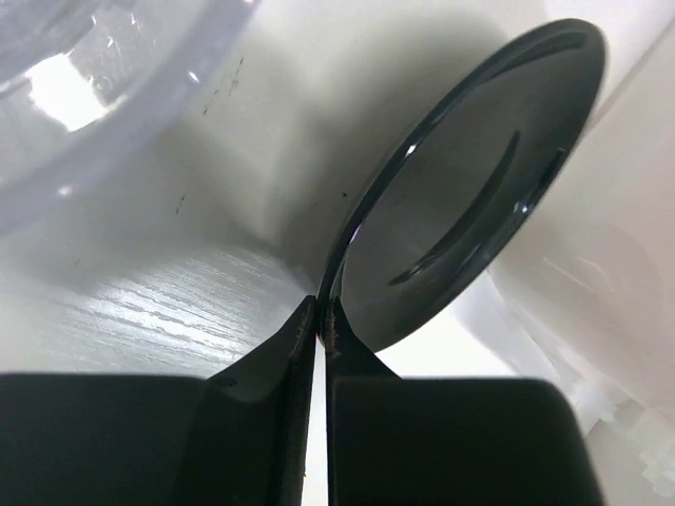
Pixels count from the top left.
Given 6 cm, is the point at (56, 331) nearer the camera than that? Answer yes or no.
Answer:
No.
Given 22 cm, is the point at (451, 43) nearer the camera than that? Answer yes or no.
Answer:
Yes.
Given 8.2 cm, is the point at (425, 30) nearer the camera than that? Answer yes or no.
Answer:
No.
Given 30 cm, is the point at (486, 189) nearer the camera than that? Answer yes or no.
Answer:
Yes.
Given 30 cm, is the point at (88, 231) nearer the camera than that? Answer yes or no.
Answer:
Yes.
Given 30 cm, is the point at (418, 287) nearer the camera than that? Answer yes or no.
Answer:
Yes.
